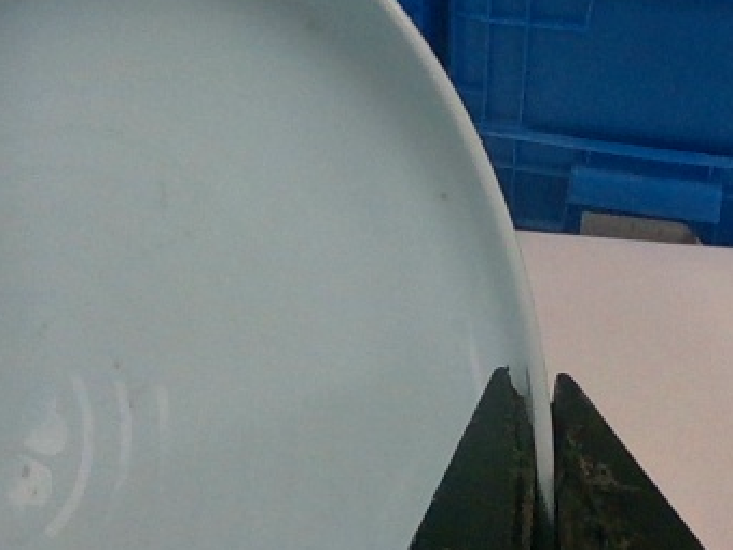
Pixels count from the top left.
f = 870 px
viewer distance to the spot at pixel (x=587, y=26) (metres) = 0.540
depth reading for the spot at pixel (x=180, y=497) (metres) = 0.127
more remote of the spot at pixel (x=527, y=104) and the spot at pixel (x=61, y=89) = spot at pixel (x=527, y=104)
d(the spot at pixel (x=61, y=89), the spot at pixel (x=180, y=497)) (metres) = 0.068
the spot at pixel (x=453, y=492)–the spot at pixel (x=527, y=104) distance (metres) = 0.536
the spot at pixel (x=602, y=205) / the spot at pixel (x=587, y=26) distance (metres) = 0.129
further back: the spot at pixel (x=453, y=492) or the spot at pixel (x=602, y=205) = spot at pixel (x=602, y=205)
